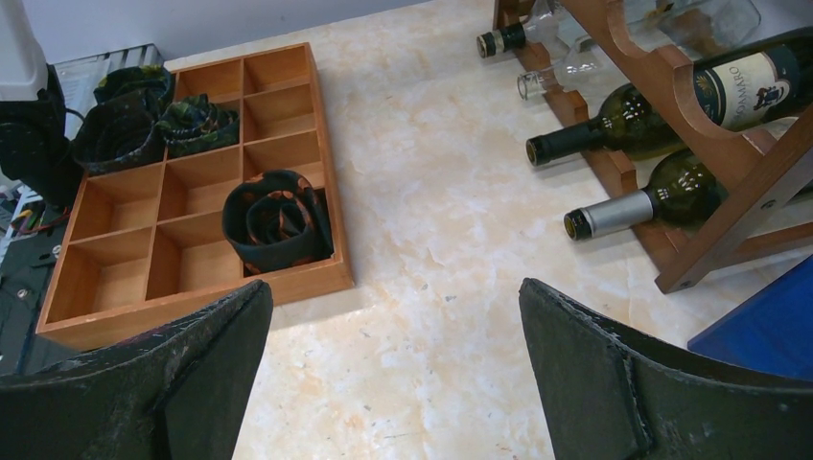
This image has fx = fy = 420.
Which half of a mirrored copy of this photo contains the green wine bottle seen at column 754, row 80, right or left?
1. left
2. right
1. left

If you stood beside the camera facing the same way as the lens, which side is the green wine bottle seen at column 754, row 80 on, left or right?
1. right
2. left
1. right

Suppose the wooden compartment tray seen at column 148, row 264 gets bumped rightward in the photo. Does that move it toward the centre?
1. yes
2. no
1. yes

